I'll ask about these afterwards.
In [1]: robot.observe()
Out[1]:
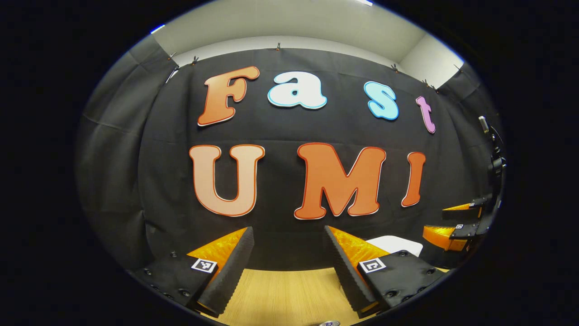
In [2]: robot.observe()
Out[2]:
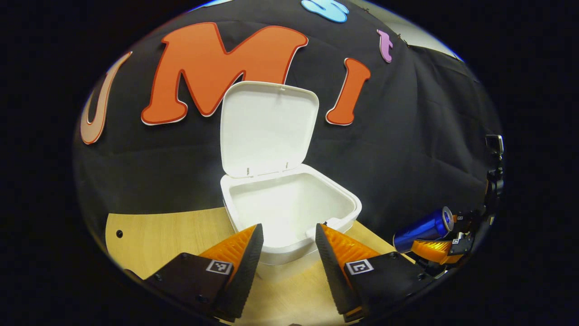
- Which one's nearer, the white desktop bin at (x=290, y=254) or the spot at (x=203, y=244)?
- The white desktop bin at (x=290, y=254)
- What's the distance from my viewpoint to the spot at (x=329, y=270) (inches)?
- 3.0 inches
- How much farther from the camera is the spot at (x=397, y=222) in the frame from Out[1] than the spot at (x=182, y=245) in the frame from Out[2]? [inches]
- 9.2 inches
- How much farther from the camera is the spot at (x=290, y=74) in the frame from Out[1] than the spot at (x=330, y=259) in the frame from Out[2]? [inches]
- 18.4 inches
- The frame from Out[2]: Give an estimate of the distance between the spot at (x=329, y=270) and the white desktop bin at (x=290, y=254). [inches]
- 3.2 inches
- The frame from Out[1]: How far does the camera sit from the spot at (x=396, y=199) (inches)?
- 20.9 inches
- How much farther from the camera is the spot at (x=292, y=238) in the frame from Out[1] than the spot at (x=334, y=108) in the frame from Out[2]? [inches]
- 6.3 inches
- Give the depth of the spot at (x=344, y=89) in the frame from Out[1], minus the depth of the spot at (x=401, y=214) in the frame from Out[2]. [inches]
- 3.6 inches
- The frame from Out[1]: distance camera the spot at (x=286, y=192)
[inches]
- 21.9 inches
